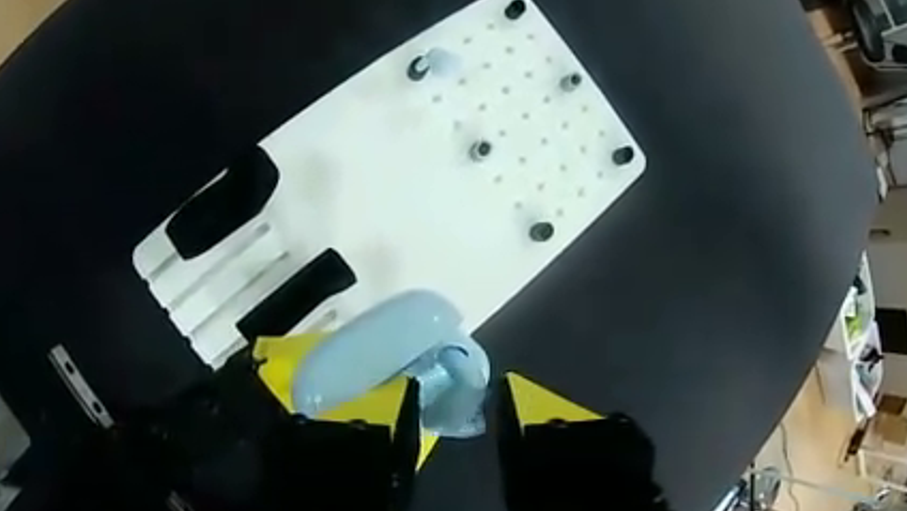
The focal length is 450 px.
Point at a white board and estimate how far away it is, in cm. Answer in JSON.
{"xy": [381, 178], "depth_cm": 24.5}
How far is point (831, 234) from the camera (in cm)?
39.3
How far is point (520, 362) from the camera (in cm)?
26.9
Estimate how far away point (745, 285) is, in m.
0.34
